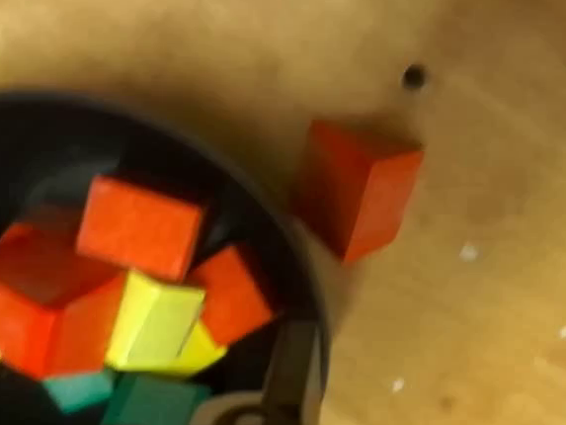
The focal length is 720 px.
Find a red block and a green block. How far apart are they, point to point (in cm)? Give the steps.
Red block: pixel (139, 224), depth ≈ 25.3 cm
Green block: pixel (153, 405), depth ≈ 28.7 cm
Gap in the image plane ≈ 6.9 cm
Depth gap = 28.7 - 25.3 = 3.4 cm
Distance = √(gap in the image plane² + depth gap²) = √(6.9² + 3.4²) = 7.7 cm
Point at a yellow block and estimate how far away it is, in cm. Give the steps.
Pixel: (162, 306)
Opposite edges: (117, 318), (186, 337)
Apparent span = √((186 - 117)² + (337 - 318)²) = 72 px
Actual span ≈ 2.7 cm
Depth = focal length × actual span / apparent span = 720 × 2.7 / 72 = 27.0 cm
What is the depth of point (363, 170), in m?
0.253
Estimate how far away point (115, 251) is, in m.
0.256
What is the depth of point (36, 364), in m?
0.236
